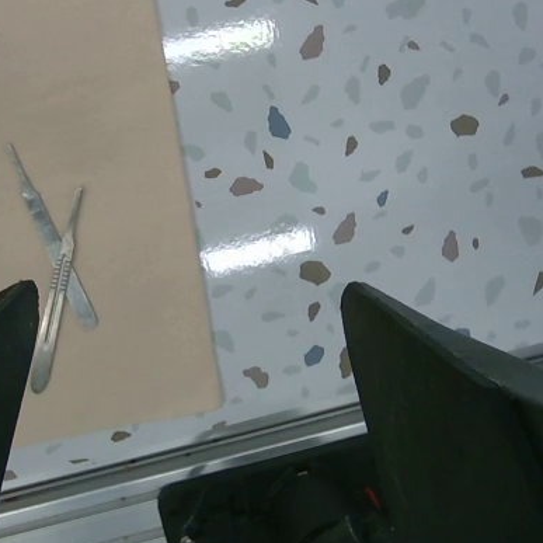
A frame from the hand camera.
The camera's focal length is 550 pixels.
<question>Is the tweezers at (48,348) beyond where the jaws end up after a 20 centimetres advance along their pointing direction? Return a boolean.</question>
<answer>false</answer>
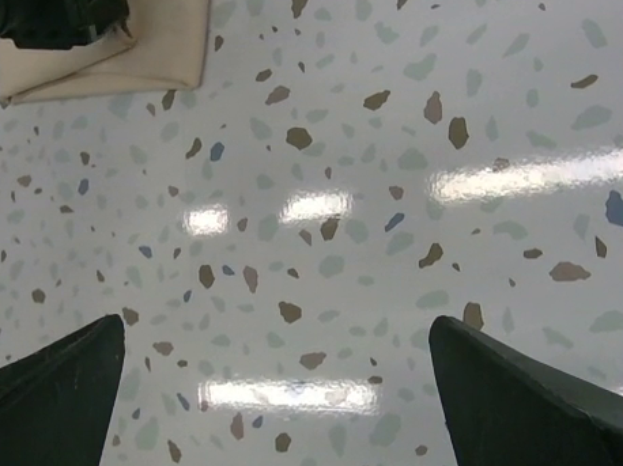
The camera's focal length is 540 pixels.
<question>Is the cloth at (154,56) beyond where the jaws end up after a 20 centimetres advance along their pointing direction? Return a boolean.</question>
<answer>true</answer>
